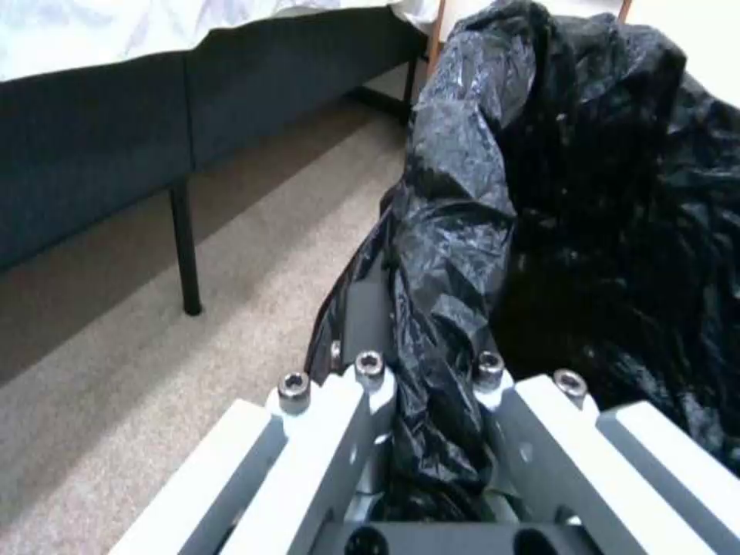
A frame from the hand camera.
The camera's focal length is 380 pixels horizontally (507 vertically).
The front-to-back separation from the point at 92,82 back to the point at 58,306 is 22.4 centimetres.
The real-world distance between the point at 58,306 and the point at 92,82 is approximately 35.7 centimetres.
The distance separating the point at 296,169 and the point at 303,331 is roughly 47.6 centimetres.
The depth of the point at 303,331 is 61.9 centimetres.
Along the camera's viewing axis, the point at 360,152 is 113.5 centimetres out.
